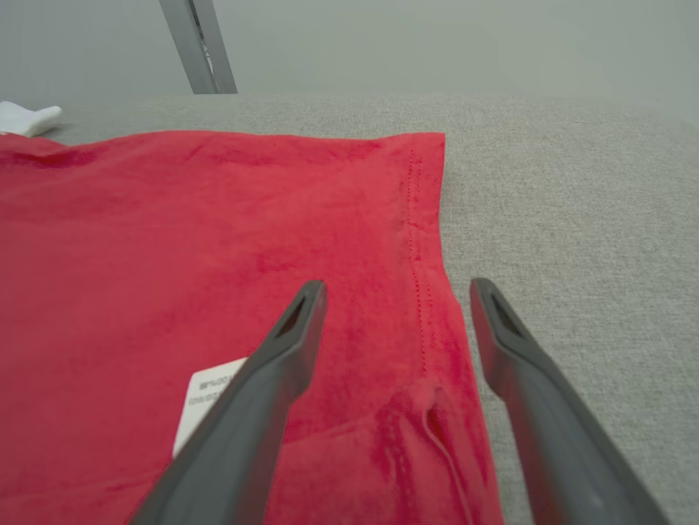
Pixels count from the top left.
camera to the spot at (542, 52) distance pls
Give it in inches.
about 21.0 inches
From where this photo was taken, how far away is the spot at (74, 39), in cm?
about 59.7 centimeters
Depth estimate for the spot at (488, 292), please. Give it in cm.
about 9.8 centimeters
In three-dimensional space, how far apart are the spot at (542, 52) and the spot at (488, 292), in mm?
about 615 millimeters
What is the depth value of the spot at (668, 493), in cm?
about 9.8 centimeters
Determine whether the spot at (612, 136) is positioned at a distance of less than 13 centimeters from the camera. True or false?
false
